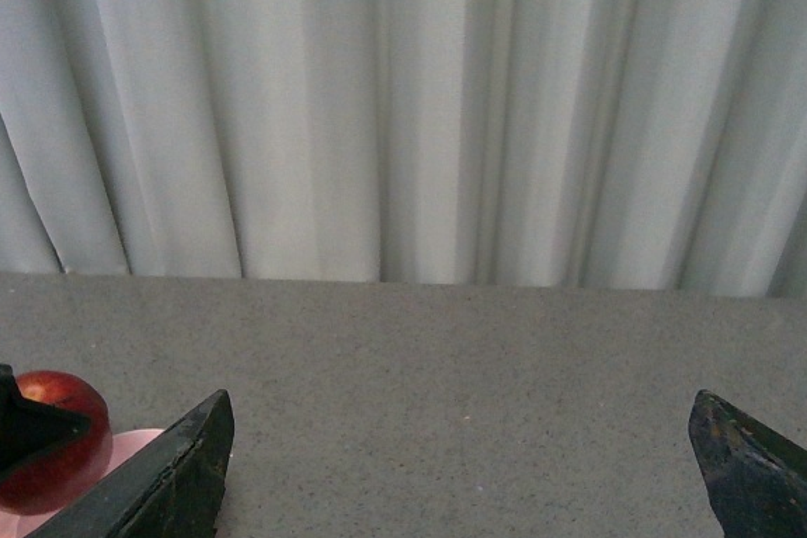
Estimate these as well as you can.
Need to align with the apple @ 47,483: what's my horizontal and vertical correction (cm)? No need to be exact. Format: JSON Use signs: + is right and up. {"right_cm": -21, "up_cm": -19}
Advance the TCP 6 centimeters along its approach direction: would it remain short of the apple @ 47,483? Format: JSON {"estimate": true}
